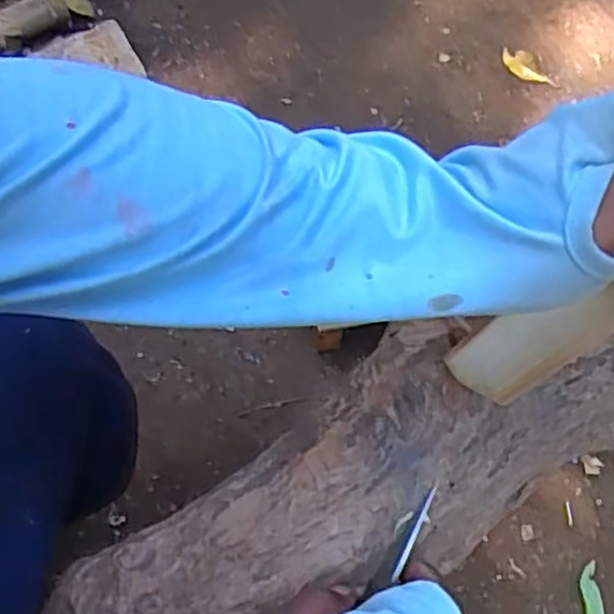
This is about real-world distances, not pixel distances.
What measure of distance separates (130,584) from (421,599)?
0.628 ft

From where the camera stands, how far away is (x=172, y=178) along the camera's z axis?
0.888ft

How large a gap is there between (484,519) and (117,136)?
321 millimetres

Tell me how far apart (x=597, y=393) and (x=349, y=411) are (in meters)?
0.16

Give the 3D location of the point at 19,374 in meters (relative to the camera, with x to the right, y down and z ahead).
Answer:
(-0.194, 0.045, 0.498)

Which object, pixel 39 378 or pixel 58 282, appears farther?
pixel 39 378

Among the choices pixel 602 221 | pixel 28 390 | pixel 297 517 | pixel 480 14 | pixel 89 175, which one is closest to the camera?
pixel 602 221

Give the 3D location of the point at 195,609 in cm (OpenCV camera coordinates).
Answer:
(-6.5, 17.6, 43.6)

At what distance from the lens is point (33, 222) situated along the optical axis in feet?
0.87

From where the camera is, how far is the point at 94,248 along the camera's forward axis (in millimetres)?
273

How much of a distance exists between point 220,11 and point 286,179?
3.730 ft

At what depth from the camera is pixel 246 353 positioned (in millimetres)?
1077

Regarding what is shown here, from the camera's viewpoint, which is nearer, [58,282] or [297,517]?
[58,282]

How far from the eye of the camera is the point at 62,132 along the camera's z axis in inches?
10.43

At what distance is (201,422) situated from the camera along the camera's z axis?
1.06 metres

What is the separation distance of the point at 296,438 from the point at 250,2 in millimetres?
1047

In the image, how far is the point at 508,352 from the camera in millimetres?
350

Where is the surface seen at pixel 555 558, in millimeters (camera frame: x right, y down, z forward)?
(328, 331, 983)

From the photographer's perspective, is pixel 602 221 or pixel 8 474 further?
pixel 8 474

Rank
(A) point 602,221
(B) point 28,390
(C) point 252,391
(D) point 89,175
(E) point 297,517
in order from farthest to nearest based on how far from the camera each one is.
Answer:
1. (C) point 252,391
2. (B) point 28,390
3. (E) point 297,517
4. (D) point 89,175
5. (A) point 602,221

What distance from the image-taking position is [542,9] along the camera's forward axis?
4.283 ft

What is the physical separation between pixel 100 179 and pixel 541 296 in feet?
0.54

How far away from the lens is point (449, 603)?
1.200ft
